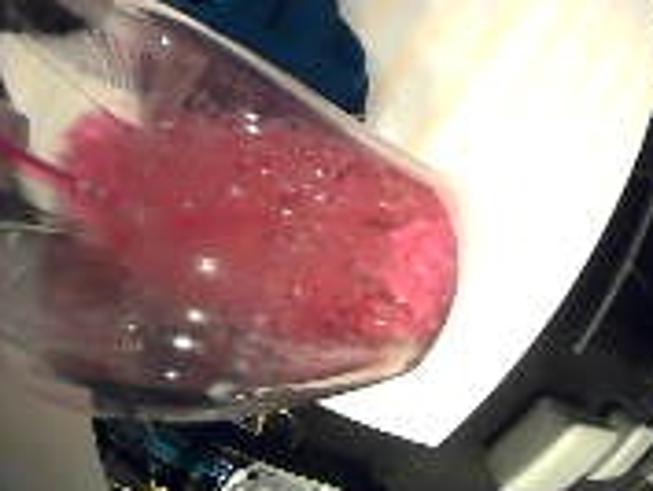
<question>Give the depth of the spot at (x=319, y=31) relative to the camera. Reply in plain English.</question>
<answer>Looks like 219 millimeters.</answer>
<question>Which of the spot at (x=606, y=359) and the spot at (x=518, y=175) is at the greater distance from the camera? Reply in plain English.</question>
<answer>The more distant is the spot at (x=606, y=359).</answer>
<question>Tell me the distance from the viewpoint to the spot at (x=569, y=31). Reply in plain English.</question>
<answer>I'd say 208 millimeters.</answer>
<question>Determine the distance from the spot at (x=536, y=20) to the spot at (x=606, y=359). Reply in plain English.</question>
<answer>roughly 1851 millimeters</answer>
